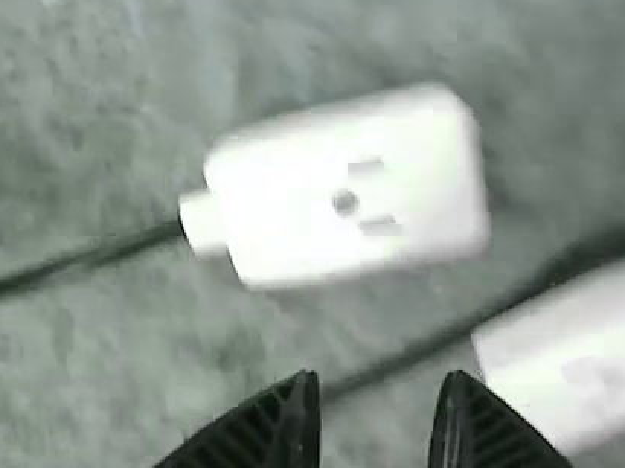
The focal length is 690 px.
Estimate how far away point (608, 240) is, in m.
0.158
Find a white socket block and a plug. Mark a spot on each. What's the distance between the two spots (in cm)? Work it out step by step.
White socket block: pixel (608, 352), depth ≈ 15.1 cm
Plug: pixel (345, 189), depth ≈ 13.4 cm
Offset in the image plane ≈ 6.6 cm
Depth offset = 15.1 - 13.4 = 1.7 cm
Distance = sqrt(offset in the image plane^2 + depth offset^2) = sqrt(6.6^2 + 1.7^2) = 6.8 cm
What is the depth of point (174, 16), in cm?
13.6
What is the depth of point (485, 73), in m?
0.140
